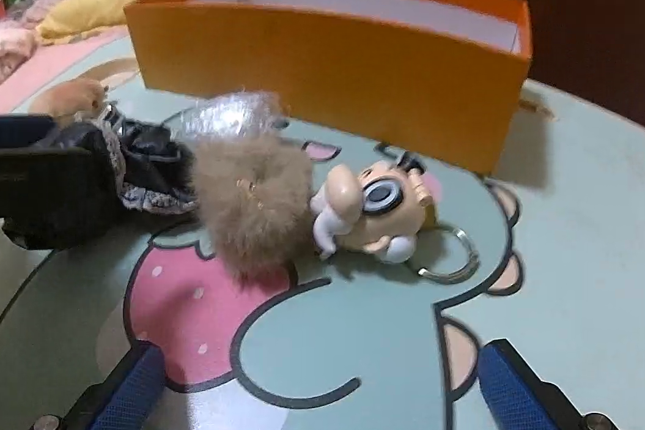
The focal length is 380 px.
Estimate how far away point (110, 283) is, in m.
0.134
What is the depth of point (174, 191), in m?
0.144
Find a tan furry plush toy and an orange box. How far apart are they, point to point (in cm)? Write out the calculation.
Tan furry plush toy: pixel (252, 187), depth ≈ 12.2 cm
Orange box: pixel (418, 63), depth ≈ 14.7 cm
Gap across the image ≈ 8.7 cm
Depth gap = 14.7 - 12.2 = 2.5 cm
Total distance = sqrt(gap across the image^2 + depth gap^2) = sqrt(8.7^2 + 2.5^2) = 9.1 cm
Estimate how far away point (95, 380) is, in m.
0.108
